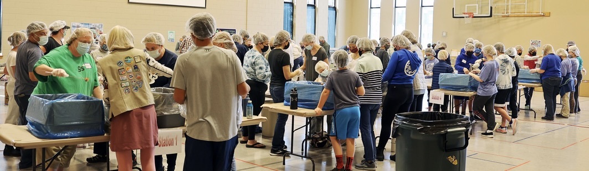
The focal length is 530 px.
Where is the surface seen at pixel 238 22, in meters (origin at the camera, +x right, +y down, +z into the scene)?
(-1.59, -1.80, 15.02)

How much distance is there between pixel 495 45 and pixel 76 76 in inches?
248

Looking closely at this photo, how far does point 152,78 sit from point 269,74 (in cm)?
202

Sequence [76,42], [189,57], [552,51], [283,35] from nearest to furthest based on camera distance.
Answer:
1. [189,57]
2. [76,42]
3. [283,35]
4. [552,51]

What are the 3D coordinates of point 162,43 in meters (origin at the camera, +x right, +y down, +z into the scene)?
(-1.11, -0.35, 4.43)

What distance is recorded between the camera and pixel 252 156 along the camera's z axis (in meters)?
5.85

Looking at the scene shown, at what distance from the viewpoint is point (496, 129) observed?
318 inches

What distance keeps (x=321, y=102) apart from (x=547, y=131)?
4.93m

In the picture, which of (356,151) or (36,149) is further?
(356,151)

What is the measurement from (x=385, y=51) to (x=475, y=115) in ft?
10.1

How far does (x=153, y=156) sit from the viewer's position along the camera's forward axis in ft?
11.9

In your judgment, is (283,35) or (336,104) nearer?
(336,104)

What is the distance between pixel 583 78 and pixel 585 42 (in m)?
1.06

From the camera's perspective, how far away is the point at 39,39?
16.4ft

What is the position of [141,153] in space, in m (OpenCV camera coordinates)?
(-1.05, 0.47, 3.60)

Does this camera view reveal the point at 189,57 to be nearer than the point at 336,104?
Yes

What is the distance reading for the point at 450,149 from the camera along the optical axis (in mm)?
3717

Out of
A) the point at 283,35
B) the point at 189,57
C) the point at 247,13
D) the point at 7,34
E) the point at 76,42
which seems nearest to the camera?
the point at 189,57

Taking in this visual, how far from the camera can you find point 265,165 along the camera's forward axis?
5.45 meters

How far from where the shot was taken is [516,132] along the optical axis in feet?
26.3

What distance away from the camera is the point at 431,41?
1806 centimetres

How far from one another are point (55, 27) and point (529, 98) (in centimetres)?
929

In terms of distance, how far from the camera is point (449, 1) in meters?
17.4
